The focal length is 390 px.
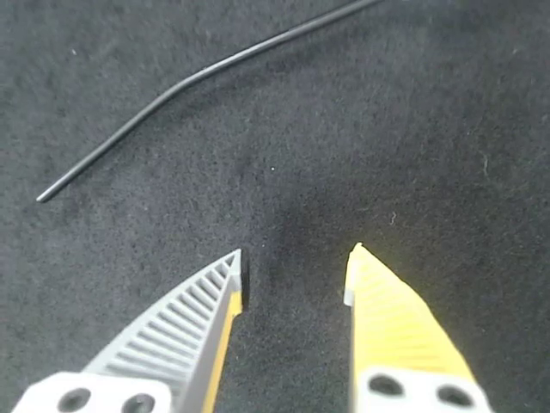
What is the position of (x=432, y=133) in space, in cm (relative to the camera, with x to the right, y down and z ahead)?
(5.6, -2.3, 13.1)

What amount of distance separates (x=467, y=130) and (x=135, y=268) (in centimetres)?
12.4

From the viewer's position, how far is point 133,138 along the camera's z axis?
13.3 centimetres

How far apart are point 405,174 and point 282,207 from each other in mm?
43

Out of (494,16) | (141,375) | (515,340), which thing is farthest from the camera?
(515,340)

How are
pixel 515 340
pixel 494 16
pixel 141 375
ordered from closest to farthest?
pixel 141 375 → pixel 494 16 → pixel 515 340

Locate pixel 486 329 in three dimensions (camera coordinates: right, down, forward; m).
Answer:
(0.082, 0.047, 0.145)

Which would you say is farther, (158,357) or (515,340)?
(515,340)

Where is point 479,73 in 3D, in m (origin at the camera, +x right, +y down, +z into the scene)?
(0.069, -0.041, 0.127)

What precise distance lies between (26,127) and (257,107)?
7.9 cm

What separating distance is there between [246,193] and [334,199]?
0.03 metres

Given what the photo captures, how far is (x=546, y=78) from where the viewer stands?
0.13m

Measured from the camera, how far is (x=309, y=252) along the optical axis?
140mm

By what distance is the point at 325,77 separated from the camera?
0.419 feet

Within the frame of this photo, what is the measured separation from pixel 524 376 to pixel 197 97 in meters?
0.16

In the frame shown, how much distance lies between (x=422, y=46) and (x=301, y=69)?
39 millimetres

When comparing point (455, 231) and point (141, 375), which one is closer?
point (141, 375)

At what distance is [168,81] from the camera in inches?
5.07

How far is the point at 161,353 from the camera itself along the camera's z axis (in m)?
0.09

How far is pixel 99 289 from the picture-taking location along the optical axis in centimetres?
14.4

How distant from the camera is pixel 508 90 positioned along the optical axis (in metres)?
0.13

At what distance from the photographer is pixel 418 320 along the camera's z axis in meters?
0.10
